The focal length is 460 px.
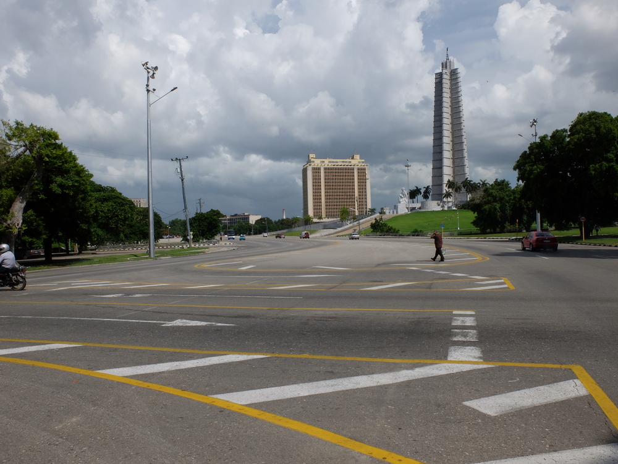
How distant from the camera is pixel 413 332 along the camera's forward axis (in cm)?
764

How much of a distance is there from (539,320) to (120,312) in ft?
29.1

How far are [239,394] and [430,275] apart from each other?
1367cm

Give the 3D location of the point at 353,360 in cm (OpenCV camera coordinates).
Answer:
(59, 168, 607)

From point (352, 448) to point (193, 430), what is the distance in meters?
1.41

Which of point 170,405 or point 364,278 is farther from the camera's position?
point 364,278

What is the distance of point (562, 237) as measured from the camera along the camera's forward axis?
5553 cm

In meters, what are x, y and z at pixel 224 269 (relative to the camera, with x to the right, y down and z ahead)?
(-4.39, 1.93, 23.97)

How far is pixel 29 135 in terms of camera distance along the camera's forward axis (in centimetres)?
2977

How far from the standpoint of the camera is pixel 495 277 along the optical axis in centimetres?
1606

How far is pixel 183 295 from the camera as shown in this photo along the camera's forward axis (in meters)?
13.6

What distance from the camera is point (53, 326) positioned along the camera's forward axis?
910cm

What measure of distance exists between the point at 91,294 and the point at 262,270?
937 cm

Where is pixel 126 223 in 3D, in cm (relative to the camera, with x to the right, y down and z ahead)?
(-2426, -119, 6166)

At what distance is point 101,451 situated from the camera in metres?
3.73

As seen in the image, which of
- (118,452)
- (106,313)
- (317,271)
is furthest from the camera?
(317,271)

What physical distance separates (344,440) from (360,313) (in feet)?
19.2

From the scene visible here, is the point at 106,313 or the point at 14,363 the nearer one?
the point at 14,363

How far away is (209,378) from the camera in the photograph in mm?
5438

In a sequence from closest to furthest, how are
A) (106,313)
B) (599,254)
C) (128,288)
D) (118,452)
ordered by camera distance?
1. (118,452)
2. (106,313)
3. (128,288)
4. (599,254)

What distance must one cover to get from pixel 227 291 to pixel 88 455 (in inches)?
424

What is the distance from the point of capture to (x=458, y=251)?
3428cm
